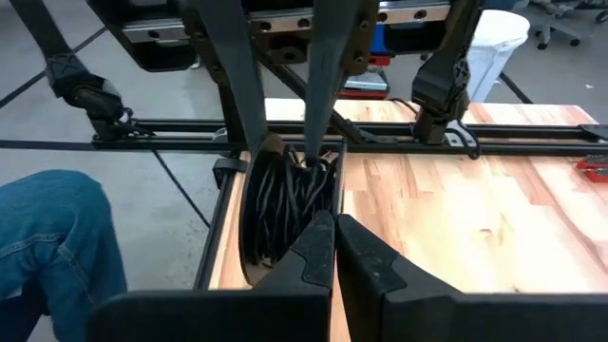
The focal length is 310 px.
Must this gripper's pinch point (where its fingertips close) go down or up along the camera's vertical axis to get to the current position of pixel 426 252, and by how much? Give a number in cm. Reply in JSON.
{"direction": "down", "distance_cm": 9.5}

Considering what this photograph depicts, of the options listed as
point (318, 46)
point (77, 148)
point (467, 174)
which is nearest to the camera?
point (318, 46)

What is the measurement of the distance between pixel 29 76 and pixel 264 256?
3055 millimetres

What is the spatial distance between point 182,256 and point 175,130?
814 millimetres

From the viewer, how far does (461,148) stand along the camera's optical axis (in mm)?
575

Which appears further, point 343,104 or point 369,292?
point 343,104

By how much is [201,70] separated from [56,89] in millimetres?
2075

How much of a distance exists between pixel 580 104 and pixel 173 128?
2.77m

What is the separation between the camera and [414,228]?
1.529 feet

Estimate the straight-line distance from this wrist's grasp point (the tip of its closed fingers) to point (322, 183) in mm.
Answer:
31

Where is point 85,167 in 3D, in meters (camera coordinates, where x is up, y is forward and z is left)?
(0.027, 1.629, 1.180)

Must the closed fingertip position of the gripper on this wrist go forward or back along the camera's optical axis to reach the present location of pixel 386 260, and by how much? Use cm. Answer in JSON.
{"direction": "back", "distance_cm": 3.9}

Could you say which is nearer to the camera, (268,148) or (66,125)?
(268,148)

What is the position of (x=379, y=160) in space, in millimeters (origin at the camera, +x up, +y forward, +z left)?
(23, 575, -139)

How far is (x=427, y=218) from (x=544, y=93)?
99.58 inches

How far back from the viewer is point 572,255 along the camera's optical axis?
435 mm

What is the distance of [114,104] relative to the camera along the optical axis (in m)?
0.54

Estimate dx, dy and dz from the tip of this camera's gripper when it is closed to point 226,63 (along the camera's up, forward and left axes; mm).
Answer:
(62, 13, 42)

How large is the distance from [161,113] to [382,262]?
2.20 meters

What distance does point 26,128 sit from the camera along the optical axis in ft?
6.09

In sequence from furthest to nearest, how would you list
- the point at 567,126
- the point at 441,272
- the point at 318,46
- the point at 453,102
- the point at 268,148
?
the point at 567,126
the point at 453,102
the point at 441,272
the point at 268,148
the point at 318,46

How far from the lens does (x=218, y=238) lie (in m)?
0.45

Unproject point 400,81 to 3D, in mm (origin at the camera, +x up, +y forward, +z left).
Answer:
(672, 2251, -698)

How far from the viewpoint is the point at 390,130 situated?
612mm

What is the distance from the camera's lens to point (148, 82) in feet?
7.50

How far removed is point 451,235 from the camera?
0.46 metres

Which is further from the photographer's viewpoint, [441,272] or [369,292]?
[441,272]
